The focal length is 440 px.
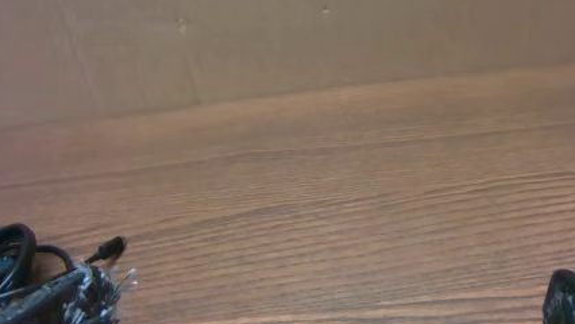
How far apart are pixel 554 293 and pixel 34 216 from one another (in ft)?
1.584

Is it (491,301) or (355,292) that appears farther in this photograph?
(355,292)

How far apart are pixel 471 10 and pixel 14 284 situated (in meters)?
0.565

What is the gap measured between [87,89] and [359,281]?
0.500m

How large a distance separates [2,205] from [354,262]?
38.0 cm

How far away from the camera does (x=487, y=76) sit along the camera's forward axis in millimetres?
573

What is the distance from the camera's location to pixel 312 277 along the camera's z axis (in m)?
0.329

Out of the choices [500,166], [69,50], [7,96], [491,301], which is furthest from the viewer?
[7,96]

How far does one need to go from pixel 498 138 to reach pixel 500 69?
19.5 centimetres

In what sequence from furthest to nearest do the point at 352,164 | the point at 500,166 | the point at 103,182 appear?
the point at 103,182
the point at 352,164
the point at 500,166

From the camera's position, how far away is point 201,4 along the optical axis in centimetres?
56.7

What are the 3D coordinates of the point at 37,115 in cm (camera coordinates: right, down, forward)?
(-35.9, -6.9, 66.5)

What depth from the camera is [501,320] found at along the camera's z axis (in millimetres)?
269

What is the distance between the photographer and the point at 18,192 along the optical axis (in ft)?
1.668

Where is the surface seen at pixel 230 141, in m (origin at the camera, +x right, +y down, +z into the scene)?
(-0.066, -0.026, 0.530)

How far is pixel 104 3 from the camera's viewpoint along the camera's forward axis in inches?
22.59

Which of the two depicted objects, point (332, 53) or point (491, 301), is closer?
point (491, 301)

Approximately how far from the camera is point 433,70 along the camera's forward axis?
0.596 metres

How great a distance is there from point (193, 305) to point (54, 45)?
453 mm

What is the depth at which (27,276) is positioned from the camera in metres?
0.347

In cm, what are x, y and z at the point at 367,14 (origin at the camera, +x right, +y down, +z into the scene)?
(10.7, -19.6, 56.0)

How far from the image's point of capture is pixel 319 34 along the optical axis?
22.79 inches
